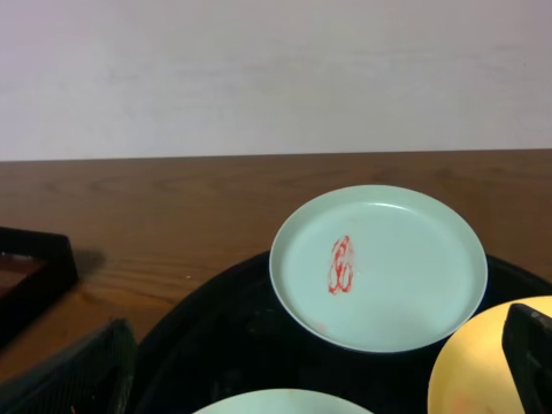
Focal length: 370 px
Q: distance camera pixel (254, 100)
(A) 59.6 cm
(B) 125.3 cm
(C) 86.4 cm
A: A
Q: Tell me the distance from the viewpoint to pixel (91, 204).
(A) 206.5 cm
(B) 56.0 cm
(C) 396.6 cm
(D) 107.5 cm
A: B
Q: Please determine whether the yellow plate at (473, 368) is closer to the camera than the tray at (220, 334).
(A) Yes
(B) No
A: A
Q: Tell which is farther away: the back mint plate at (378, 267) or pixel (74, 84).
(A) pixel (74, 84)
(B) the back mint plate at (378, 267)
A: A
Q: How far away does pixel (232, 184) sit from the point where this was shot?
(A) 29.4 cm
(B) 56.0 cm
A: B
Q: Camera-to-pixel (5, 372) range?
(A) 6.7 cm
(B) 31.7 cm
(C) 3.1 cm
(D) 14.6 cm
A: B
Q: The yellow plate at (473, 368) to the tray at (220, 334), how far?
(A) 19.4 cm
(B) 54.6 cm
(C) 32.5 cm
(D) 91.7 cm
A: A
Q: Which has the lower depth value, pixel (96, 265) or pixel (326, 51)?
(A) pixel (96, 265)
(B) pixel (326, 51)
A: A
